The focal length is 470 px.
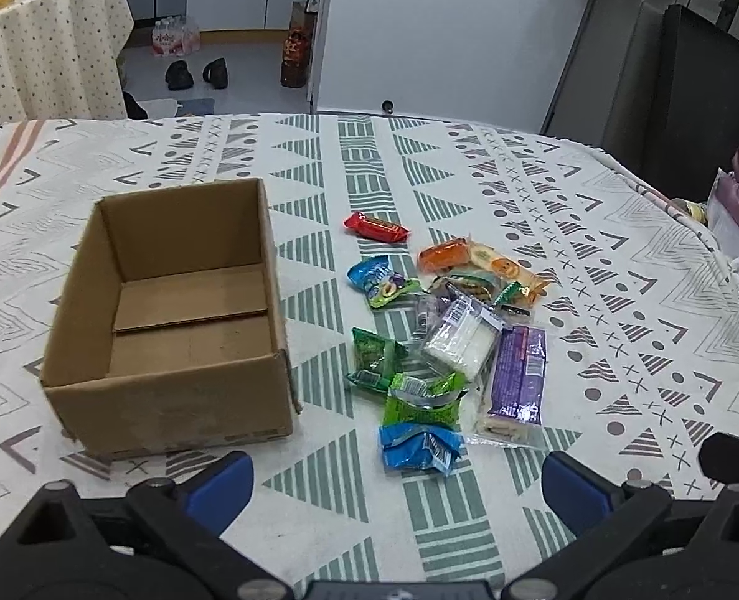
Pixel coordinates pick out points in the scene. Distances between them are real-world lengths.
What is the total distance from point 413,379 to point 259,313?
0.142m

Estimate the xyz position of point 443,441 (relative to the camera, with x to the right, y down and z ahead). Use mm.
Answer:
(51, 98, 309)

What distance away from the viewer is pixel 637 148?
0.749 meters

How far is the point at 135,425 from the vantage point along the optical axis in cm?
25.0

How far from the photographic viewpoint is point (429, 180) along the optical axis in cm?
60.3

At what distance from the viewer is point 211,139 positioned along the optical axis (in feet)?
2.077

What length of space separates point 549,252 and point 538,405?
25.5cm

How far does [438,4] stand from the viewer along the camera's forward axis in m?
1.336

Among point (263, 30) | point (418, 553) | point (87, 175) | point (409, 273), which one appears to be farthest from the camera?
point (263, 30)

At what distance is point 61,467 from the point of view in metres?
0.271

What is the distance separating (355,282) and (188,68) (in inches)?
84.43

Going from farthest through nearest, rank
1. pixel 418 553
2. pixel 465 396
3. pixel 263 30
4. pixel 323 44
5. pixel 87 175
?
pixel 263 30 > pixel 323 44 > pixel 87 175 > pixel 465 396 > pixel 418 553

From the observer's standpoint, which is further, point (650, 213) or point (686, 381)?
point (650, 213)

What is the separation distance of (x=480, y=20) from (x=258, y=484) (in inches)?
64.02

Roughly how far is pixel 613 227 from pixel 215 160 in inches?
21.87

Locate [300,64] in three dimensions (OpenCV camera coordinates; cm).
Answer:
(-30.5, -101.4, 179.5)

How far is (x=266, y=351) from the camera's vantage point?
1.187ft

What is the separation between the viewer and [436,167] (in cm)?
62.8

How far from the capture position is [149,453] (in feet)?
0.933

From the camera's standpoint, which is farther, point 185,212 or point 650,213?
point 650,213

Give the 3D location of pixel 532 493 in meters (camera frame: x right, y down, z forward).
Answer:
(0.120, 0.141, 0.305)

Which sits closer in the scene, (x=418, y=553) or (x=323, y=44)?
(x=418, y=553)

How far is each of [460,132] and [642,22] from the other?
1.455ft
